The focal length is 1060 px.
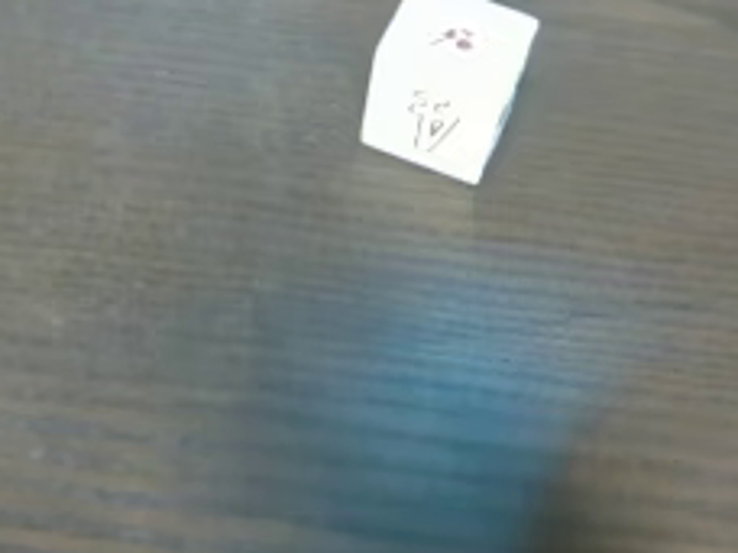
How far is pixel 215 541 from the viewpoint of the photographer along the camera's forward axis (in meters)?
0.195

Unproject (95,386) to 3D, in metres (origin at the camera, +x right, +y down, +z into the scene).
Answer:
(-0.055, 0.022, 0.211)

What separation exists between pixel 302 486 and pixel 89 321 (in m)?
0.057

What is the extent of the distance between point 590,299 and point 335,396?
65mm

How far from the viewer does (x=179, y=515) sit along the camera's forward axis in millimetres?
197

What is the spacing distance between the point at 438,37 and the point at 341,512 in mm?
106

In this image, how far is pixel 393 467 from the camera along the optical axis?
20.9 cm

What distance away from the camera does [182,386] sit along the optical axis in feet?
0.699

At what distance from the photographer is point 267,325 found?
225 mm

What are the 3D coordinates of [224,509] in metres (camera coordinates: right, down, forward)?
(-0.028, 0.045, 0.199)

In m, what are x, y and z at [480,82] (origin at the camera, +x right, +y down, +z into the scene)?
(0.024, -0.042, 0.235)

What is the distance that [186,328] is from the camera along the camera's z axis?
22.2 centimetres

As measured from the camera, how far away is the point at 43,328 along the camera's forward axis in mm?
217

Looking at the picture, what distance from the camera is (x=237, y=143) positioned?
0.253 meters

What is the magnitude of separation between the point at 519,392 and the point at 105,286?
9.1 centimetres

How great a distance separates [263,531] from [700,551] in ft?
0.286

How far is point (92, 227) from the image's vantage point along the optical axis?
234 millimetres
